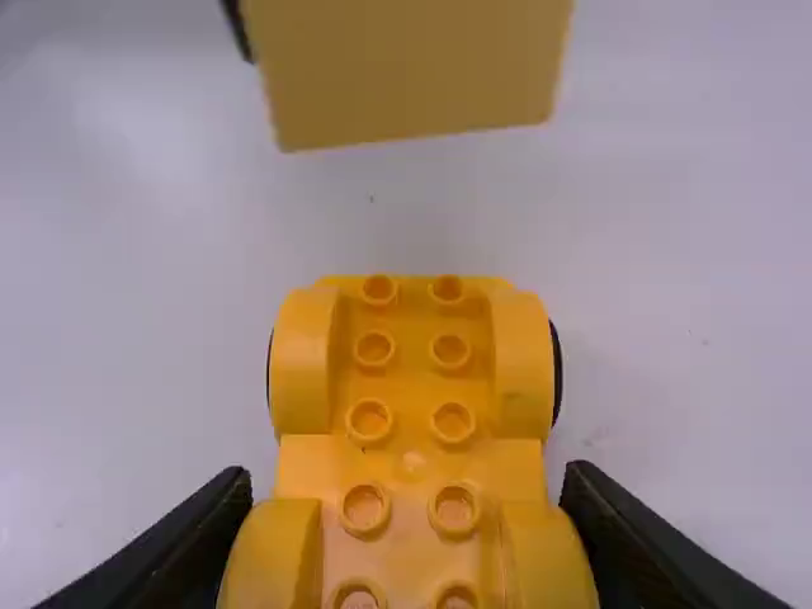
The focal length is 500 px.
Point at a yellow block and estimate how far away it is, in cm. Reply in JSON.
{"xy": [357, 70], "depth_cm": 4.8}
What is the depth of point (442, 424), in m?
0.095
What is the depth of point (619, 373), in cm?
12.7
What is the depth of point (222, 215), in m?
0.173
